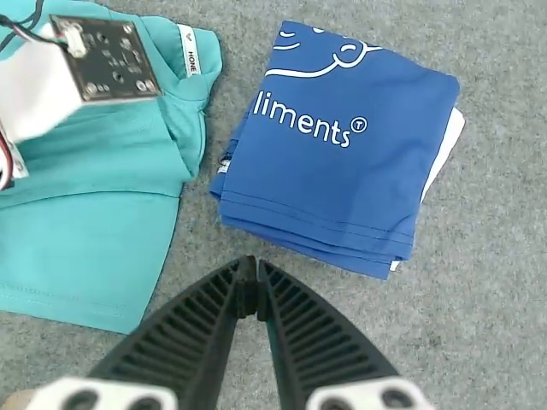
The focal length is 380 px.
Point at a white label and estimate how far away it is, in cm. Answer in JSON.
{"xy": [186, 32], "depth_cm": 28.1}
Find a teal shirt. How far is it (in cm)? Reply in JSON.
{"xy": [88, 224], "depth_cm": 26.7}
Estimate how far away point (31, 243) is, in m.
0.26
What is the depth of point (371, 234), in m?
0.28
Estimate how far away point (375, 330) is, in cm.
33.2
